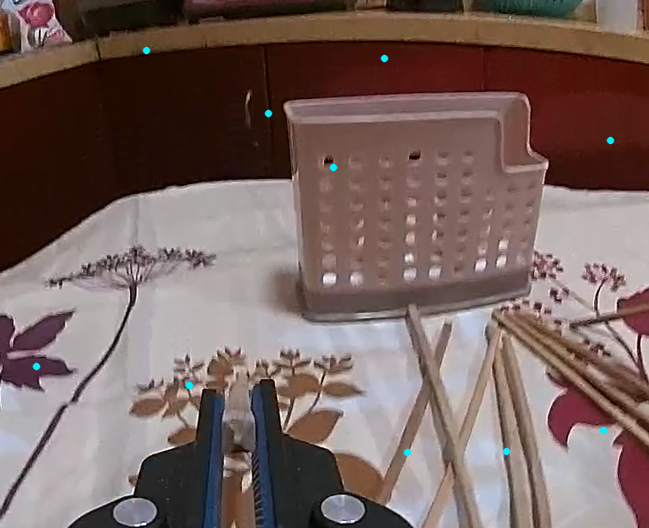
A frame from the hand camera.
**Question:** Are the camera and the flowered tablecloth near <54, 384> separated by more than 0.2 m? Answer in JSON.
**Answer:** {"estimate": true}

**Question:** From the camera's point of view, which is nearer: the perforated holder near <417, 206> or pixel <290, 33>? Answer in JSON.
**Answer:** {"estimate": "perforated holder near <417, 206>"}

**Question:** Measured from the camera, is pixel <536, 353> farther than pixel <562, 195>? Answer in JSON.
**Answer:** {"estimate": false}

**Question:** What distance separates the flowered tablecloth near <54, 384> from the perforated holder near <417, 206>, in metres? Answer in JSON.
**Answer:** {"estimate_m": 0.270}

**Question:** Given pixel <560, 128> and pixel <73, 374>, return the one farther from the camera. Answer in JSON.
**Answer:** {"estimate": "pixel <560, 128>"}

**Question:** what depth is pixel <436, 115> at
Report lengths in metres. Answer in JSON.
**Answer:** {"estimate_m": 0.328}

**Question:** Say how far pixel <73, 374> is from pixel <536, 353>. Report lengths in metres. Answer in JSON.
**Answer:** {"estimate_m": 0.315}

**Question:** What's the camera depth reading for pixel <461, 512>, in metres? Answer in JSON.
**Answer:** {"estimate_m": 0.240}

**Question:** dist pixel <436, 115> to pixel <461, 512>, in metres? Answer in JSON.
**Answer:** {"estimate_m": 0.228}

